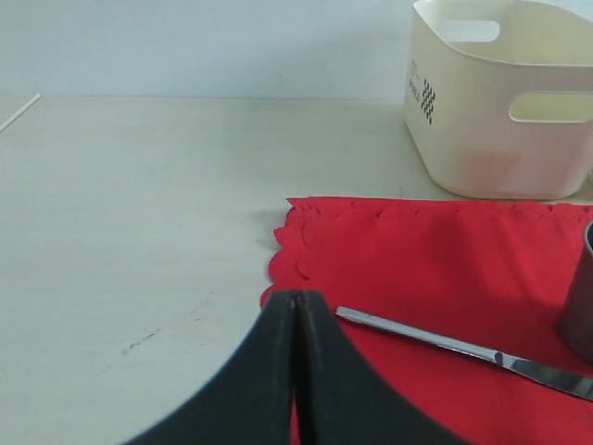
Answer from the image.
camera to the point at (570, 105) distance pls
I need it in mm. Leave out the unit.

497

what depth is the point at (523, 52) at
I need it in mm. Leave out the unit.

583

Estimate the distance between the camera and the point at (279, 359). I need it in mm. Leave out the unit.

83

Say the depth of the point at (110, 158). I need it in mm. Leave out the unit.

533

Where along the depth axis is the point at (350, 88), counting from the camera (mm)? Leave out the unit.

666

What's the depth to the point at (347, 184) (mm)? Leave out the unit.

489

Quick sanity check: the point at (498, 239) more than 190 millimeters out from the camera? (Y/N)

Y

